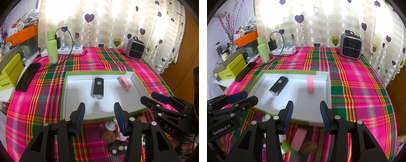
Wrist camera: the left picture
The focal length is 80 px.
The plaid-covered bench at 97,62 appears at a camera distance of 33.8 cm.
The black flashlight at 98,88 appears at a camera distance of 20.6 cm.
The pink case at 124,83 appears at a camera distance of 24.7 cm.
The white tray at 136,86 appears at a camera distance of 25.8 cm.
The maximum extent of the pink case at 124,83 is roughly 4.9 cm.
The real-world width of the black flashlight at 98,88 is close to 2.7 cm.
